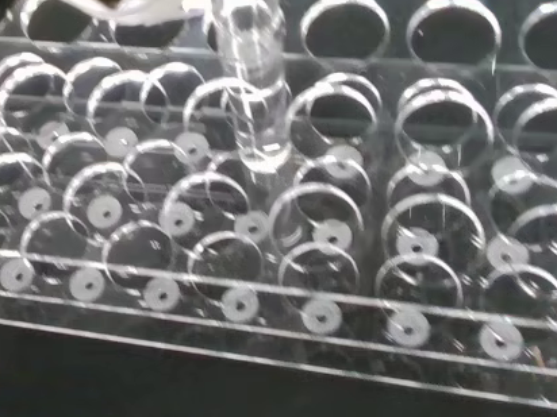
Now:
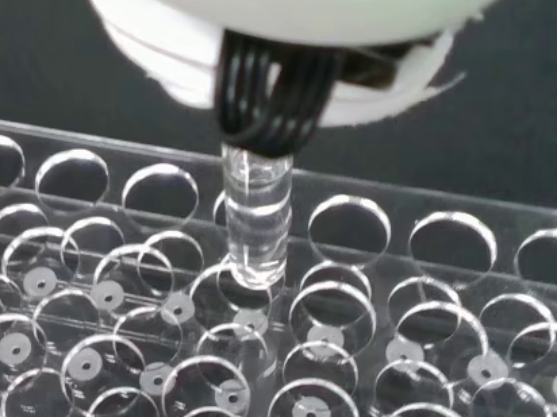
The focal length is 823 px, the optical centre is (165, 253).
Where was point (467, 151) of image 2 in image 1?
out of view
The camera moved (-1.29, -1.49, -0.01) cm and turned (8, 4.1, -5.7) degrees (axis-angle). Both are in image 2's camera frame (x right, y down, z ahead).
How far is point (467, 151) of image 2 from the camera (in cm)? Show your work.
Match in image 1: out of view, so can't triangulate
Estimated depth ≈ 29.0 cm
